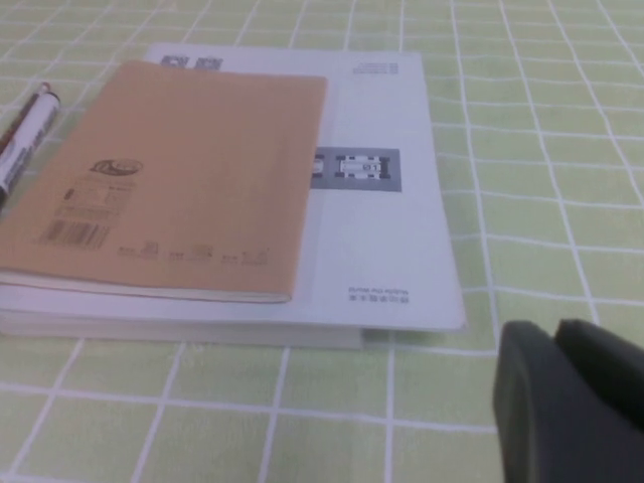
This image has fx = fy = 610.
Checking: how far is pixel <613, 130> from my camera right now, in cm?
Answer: Approximately 41.4cm
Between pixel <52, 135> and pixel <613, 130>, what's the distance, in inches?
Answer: Approximately 15.0in
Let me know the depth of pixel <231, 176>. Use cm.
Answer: Approximately 32.9cm
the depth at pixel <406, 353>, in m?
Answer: Approximately 0.274m
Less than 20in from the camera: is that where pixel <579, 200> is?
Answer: Yes
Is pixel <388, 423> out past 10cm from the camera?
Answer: Yes
